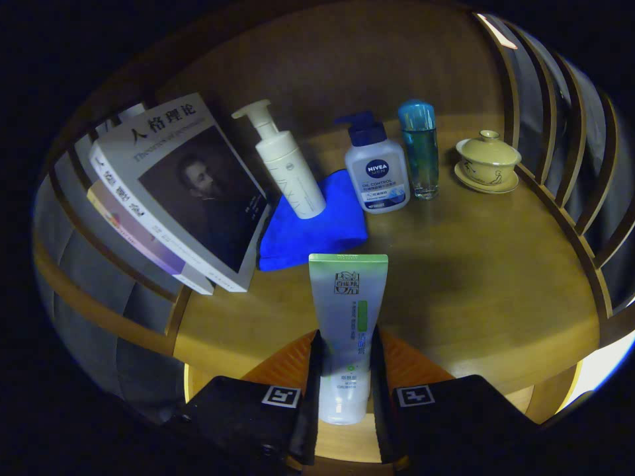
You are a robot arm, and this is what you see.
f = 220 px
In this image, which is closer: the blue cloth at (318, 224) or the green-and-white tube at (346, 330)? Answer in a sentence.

The green-and-white tube is in front.

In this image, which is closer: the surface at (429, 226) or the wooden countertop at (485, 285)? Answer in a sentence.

The wooden countertop at (485, 285) is in front.

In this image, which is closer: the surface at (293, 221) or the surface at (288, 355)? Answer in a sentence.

The surface at (288, 355) is in front.

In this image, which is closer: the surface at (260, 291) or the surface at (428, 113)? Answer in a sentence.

The surface at (428, 113) is in front.

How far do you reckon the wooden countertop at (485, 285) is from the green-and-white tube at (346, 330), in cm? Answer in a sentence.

I get 13.2 centimetres.

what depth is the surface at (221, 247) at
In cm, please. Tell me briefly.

23.2 centimetres or so.

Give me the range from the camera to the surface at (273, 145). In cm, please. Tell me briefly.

Close to 21.1 centimetres.

